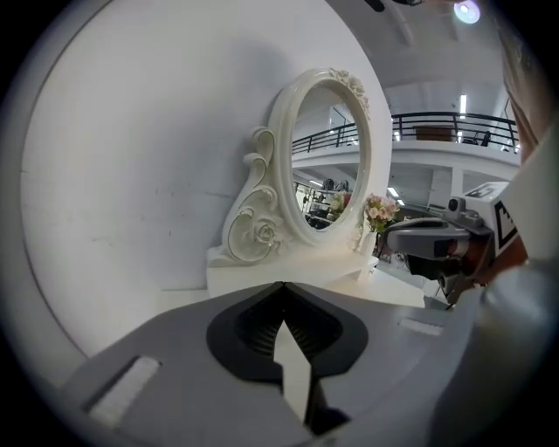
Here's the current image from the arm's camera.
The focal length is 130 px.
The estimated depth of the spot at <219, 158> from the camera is 261 mm.
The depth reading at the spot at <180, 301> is 239 mm.
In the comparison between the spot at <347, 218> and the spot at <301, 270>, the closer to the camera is the spot at <301, 270>.
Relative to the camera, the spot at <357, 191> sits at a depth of 571 mm.
